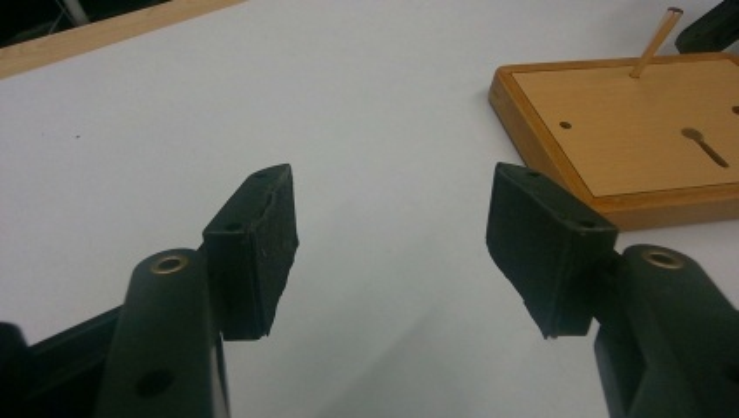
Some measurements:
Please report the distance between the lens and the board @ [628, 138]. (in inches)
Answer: 8.1 in.
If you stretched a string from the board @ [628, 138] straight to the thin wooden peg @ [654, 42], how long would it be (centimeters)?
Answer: 7.4 cm.
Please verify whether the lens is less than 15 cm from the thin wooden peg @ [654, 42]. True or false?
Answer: False.
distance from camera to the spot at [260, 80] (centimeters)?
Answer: 27.0 cm.
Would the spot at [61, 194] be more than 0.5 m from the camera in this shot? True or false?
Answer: False.
